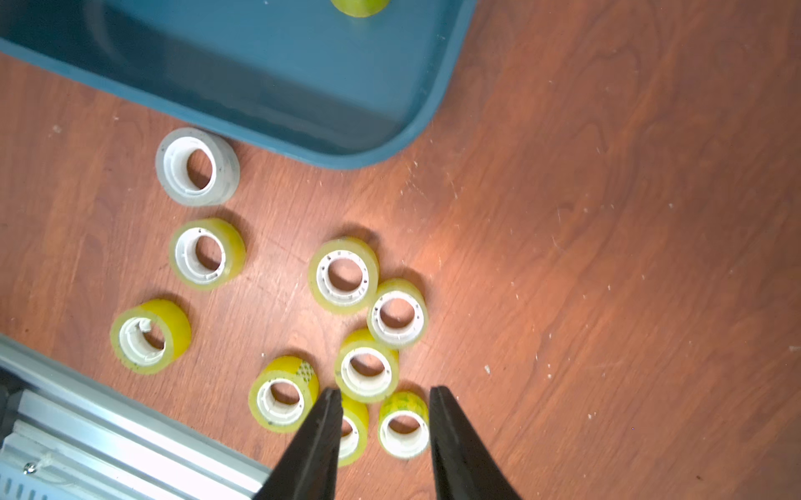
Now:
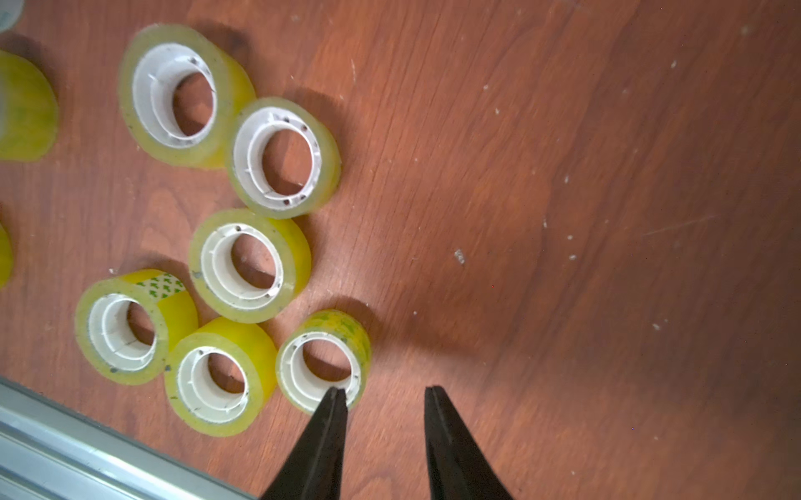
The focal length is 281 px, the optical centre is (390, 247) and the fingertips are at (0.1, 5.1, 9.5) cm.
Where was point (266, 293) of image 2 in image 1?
[376, 385]
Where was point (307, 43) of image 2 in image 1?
[414, 245]
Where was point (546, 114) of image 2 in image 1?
[542, 301]
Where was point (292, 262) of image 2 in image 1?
[396, 372]
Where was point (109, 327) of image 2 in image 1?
[268, 395]
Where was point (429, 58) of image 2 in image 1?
[483, 264]
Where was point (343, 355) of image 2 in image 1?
[417, 422]
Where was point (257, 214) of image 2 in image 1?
[380, 345]
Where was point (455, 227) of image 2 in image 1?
[487, 353]
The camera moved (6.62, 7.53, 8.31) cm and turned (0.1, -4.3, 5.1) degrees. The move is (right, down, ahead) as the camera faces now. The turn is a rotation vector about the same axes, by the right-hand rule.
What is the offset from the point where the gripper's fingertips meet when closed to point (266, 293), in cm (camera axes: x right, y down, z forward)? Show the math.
Same point in image 1: (376, 385)
Lens distortion: small
With the camera's turn undone = (376, 385) rotated by (-0.1, 4.3, -5.1) degrees = (409, 385)
Shift in x = 409 - 266 = 143 px
Pixels from centre = 409 - 390 = 19 px
Depth = (focal length × move right - pixels from centre × move ahead) / shift = (281 × 6.62 - 19 × 8.31) / 143 = (1860.22 - 157.89) / 143 = 1702.33 / 143 = 11.9 cm
Right of the camera ≈ -5.2 cm
Down from the camera ≈ 1.8 cm
Offset = (right, down, depth) - fingertips = (-5.2, 1.8, 11.9) - (0.1, 5.1, 9.5) = (-5.3, -3.3, 2.4) cm
Is that point where the fingertips would close? no
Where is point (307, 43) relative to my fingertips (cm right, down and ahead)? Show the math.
Same point in image 1: (414, 245)
Lens distortion: small
With the camera's turn undone = (414, 245) rotated by (-0.1, 4.3, -5.1) degrees = (435, 242)
Shift in y = 242 - 43 = 199 px
Pixels from centre = 242 - 247 = -5 px
Depth = (focal length × move down - pixels from centre × move ahead) / shift = (281 × 7.53 - (-5) × 8.31) / 199 = (2115.93 - (-41.55)) / 199 = 2157.48 / 199 = 10.8 cm
Right of the camera ≈ -3.2 cm
Down from the camera ≈ -7.3 cm
Offset = (right, down, depth) - fingertips = (-3.2, -7.3, 10.8) - (0.1, 5.1, 9.5) = (-3.3, -12.4, 1.3) cm
Is that point where the fingertips would close? no
